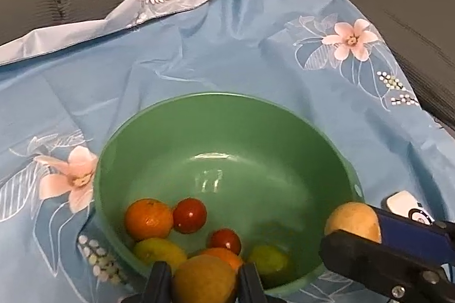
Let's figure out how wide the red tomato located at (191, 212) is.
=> 0.03 m
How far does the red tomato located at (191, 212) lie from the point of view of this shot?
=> 0.27 m
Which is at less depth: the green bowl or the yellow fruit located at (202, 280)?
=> the yellow fruit
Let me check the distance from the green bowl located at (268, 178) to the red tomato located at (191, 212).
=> 0.10 m
